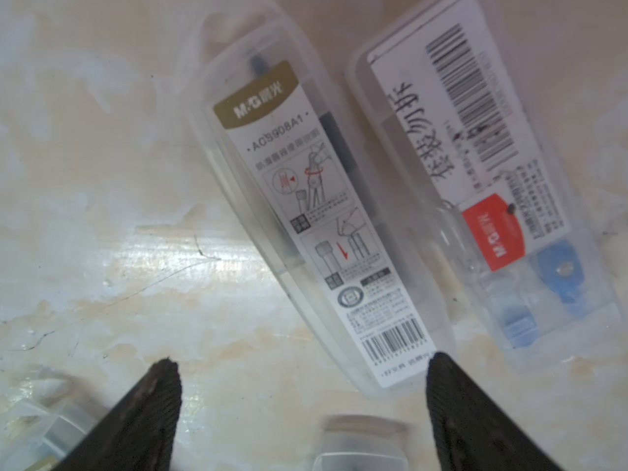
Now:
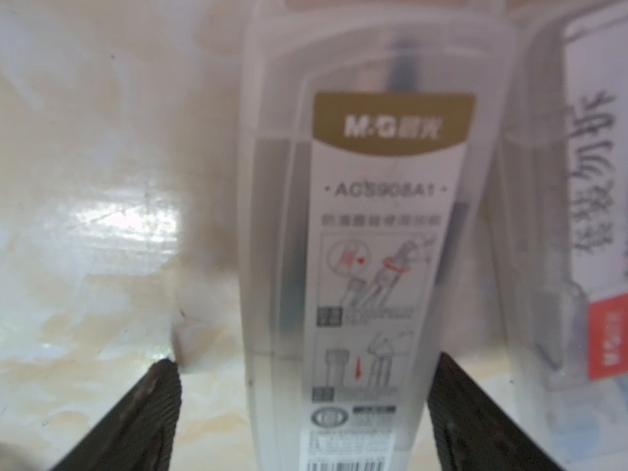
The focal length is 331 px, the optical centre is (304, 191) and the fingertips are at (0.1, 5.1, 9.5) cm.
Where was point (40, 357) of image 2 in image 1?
[103, 295]
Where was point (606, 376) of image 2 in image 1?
[504, 265]
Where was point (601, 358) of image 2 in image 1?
[492, 252]
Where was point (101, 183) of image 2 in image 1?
[146, 158]
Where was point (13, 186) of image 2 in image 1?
[94, 164]
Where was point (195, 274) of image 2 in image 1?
[208, 219]
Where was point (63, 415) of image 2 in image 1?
[118, 348]
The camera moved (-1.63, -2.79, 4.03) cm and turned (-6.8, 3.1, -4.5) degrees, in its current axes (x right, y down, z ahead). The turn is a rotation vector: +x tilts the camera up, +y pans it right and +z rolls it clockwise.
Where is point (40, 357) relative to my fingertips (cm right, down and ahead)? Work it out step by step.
Same point in image 1: (103, 295)
Lens distortion: small
Corrected for the turn = (103, 295) rotated by (6.8, -3.1, 4.5) degrees = (77, 239)
Parallax in y = 239 − 357 = -118 px
Pixels from centre = 239 − 191 = 48 px
Depth = (focal length × move down − pixels from centre × move ahead) / parallax = (331 × (-2.79) − 48 × 4.03) / (-118) = (-923.49 − 193.44) / (-118) = -1116.93 / (-118) = 9.5 cm
Right of the camera ≈ -7.6 cm
Down from the camera ≈ 4.4 cm
From the fingertips = (right, down, depth) − fingertips = (-7.6, 4.4, 9.5) − (0.1, 5.1, 9.5) = (-7.7, -0.7, 0.0) cm
Between the fingers? no
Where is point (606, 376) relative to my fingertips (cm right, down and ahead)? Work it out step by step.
Same point in image 1: (504, 265)
Lens distortion: small
Corrected for the turn = (504, 265) rotated by (6.8, -3.1, 4.5) degrees = (472, 237)
Parallax in y = 237 − 376 = -139 px
Pixels from centre = 237 − 191 = 46 px
Depth = (focal length × move down − pixels from centre × move ahead) / parallax = (331 × (-2.79) − 46 × 4.03) / (-139) = (-923.49 − 185.38) / (-139) = -1108.87 / (-139) = 8.0 cm
Right of the camera ≈ 7.3 cm
Down from the camera ≈ 4.2 cm
From the fingertips = (right, down, depth) − fingertips = (7.3, 4.2, 8.0) − (0.1, 5.1, 9.5) = (7.2, -0.9, -1.5) cm
Between the fingers? no
